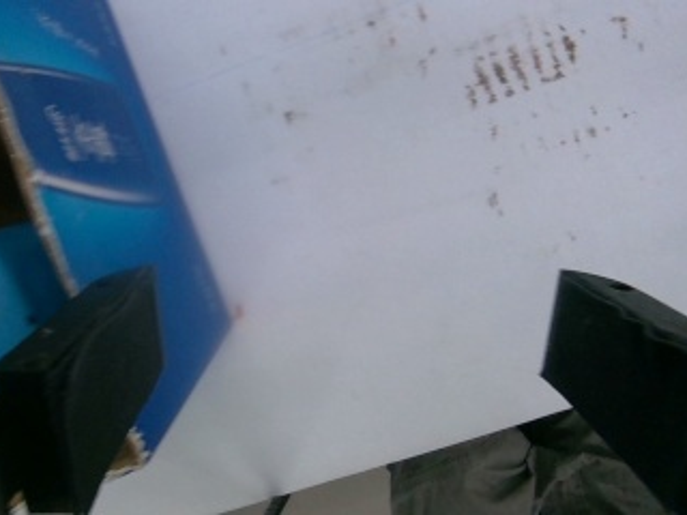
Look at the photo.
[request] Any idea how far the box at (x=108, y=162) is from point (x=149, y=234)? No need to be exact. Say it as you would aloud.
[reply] forty millimetres
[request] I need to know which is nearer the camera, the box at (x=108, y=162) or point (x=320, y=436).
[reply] the box at (x=108, y=162)
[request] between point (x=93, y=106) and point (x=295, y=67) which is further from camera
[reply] point (x=295, y=67)
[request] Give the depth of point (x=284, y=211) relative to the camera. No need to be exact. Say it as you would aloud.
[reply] three hundred ten millimetres
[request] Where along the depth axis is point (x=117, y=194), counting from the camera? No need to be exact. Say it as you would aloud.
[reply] two hundred one millimetres
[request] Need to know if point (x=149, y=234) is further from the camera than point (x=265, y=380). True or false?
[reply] false
